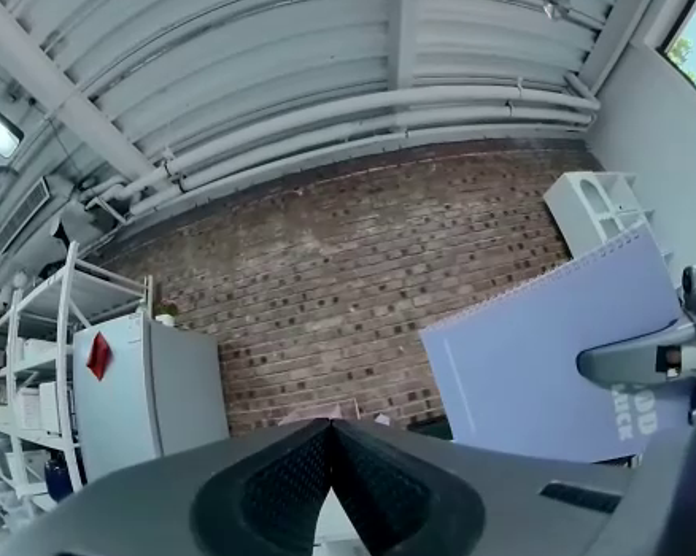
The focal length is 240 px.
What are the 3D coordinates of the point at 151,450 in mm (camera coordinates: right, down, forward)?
(-675, 583, 554)

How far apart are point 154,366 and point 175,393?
156mm

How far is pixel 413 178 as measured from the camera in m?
1.54

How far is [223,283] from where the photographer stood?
1393 millimetres

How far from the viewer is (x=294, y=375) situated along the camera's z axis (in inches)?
46.78

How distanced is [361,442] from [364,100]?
1569 millimetres

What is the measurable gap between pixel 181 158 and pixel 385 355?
64.82 inches

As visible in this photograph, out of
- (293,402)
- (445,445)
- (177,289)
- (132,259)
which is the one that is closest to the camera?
(445,445)

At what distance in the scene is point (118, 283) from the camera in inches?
44.40

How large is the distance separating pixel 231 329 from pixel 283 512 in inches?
55.76

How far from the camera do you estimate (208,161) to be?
1360mm

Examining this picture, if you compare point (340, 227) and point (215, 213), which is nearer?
point (340, 227)

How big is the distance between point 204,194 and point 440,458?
205.4 centimetres

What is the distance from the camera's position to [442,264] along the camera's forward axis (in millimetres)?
1337

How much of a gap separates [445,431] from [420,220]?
3.828 ft

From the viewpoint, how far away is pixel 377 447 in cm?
7.5

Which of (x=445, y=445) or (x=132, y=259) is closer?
(x=445, y=445)

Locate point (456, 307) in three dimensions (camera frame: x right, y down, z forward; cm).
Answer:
(59.7, 15.4, 125.2)

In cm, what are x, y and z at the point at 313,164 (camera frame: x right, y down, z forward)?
(-23.7, -81.4, 163.5)

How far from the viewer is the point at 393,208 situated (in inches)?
58.07

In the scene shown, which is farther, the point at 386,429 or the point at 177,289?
the point at 177,289

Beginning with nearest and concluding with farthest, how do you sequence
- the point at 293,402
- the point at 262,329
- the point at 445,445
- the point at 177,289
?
the point at 445,445 → the point at 293,402 → the point at 262,329 → the point at 177,289

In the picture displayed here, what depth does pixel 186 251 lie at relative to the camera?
1500 mm
